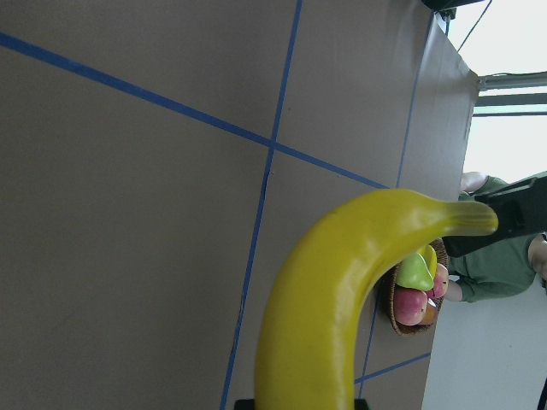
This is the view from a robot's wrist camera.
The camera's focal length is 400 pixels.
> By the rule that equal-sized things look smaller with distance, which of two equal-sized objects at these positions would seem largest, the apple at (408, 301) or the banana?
the banana
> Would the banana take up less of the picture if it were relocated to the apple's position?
yes
